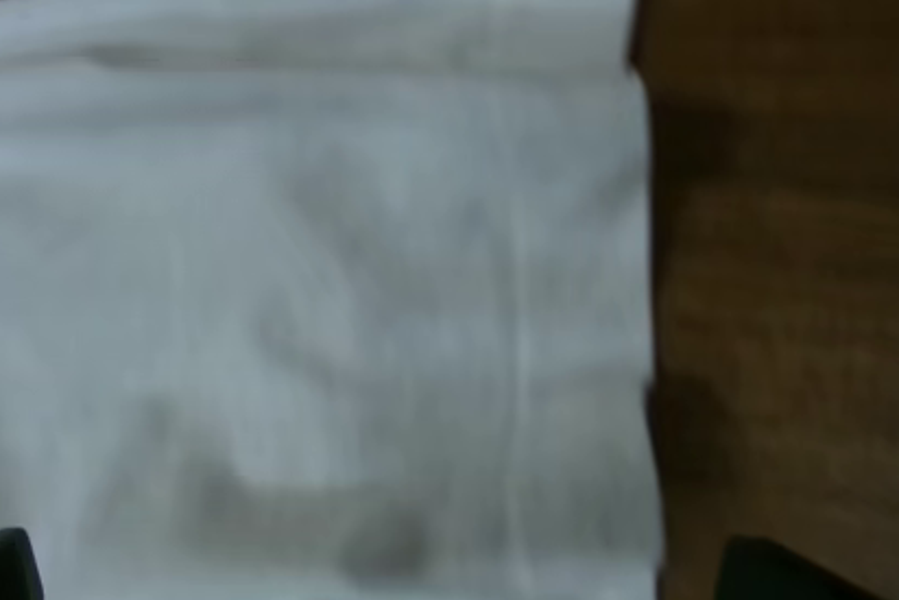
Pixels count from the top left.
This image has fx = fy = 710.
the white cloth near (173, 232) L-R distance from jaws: Left by 0.051 m
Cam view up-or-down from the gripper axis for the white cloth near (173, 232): Up
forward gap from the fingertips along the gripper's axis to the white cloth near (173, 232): 0.084 m
